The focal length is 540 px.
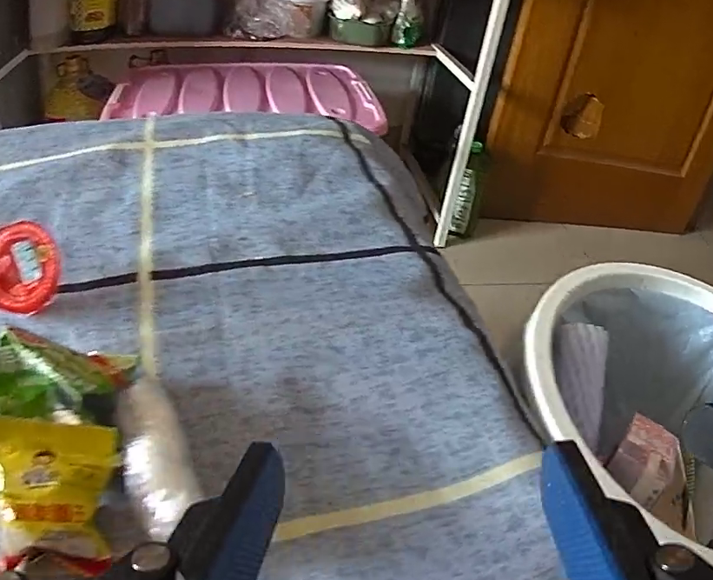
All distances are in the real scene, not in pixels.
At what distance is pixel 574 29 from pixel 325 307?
1.10 metres

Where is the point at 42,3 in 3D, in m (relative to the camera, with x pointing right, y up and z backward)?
(-0.709, 0.630, -0.908)

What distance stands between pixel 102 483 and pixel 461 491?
0.14 meters

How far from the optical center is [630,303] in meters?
0.35

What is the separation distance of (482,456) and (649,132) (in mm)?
1355

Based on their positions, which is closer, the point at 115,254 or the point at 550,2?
the point at 115,254

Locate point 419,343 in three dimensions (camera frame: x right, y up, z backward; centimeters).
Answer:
(3.0, -2.6, -25.9)

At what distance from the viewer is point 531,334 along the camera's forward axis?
27.7 cm

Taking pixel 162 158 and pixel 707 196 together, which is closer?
pixel 162 158

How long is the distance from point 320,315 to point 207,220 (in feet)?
0.36

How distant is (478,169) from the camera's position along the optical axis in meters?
1.16

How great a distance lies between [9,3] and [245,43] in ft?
1.85

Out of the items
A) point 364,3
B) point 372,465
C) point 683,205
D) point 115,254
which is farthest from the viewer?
point 683,205

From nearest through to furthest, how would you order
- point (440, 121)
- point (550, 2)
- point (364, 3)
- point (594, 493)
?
point (594, 493) → point (550, 2) → point (364, 3) → point (440, 121)

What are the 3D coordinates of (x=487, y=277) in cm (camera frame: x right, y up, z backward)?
(29.4, 2.8, -117.8)

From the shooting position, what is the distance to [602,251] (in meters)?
1.34

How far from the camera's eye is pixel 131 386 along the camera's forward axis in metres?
0.20

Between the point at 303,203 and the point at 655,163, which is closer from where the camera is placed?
the point at 303,203

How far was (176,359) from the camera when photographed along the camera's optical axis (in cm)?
23.3

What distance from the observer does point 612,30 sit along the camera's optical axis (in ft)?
3.43

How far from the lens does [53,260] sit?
0.824 ft

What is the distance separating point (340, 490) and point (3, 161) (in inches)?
14.42

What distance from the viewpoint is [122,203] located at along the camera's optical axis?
1.075 ft
